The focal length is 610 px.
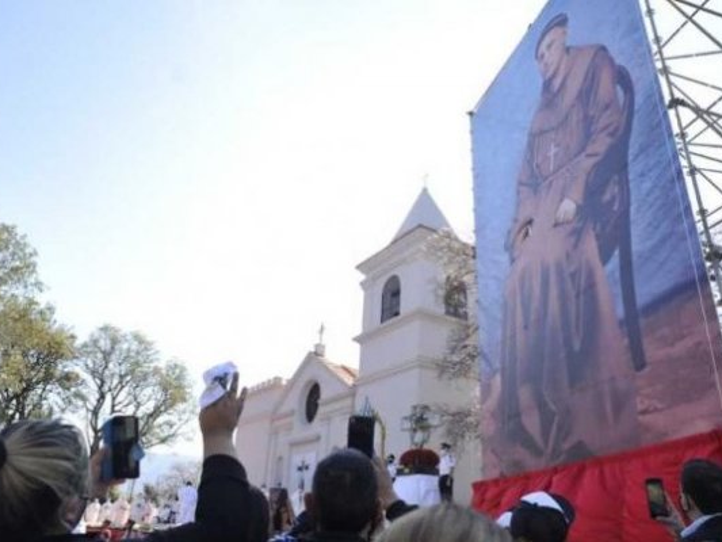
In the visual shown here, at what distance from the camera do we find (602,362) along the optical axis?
667 cm

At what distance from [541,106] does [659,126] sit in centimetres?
280

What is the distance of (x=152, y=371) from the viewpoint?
107ft

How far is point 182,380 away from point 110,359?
3.86 metres

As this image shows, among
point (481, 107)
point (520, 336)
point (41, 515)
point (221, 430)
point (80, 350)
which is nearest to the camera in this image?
point (41, 515)

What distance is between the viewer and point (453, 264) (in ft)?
56.8

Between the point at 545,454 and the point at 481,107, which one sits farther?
the point at 481,107

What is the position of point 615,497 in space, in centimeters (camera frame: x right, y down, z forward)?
(244, 218, 582)

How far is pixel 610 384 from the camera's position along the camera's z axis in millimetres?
6512

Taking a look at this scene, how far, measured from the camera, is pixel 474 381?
19.4 m

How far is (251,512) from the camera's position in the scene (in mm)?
1451

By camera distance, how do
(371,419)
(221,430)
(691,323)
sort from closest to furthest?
(221,430) < (371,419) < (691,323)

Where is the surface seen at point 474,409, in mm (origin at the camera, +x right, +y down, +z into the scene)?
(2885, 3520, 15390)

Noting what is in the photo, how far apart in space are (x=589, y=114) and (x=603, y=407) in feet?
11.7

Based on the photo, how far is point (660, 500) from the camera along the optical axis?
10.4ft

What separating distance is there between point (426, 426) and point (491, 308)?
29.1 ft

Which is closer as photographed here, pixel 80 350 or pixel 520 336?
pixel 520 336

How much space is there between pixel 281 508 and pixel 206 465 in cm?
433

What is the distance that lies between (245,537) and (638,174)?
6.23 m

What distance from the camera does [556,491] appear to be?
6632mm

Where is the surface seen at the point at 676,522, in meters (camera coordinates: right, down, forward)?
(1.61, 1.28, 3.08)

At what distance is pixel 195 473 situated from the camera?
143 feet
